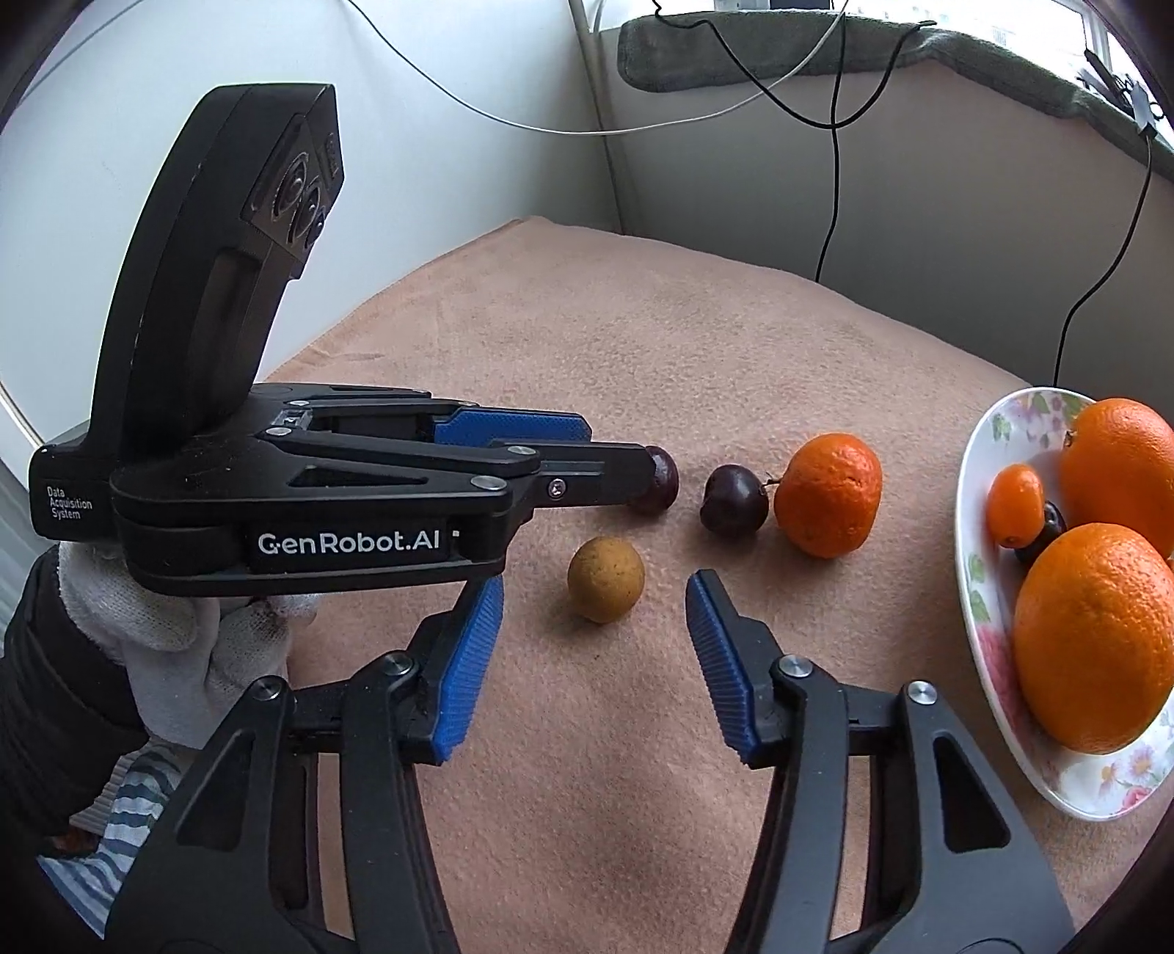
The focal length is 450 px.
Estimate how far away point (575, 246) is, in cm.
33.2
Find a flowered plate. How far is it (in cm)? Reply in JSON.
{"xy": [976, 514], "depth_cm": 10.7}
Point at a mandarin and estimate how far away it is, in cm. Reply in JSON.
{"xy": [828, 494], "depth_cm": 12.1}
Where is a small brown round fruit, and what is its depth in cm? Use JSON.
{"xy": [606, 580], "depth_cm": 13.4}
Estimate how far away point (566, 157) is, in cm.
40.7
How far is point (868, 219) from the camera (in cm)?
28.4
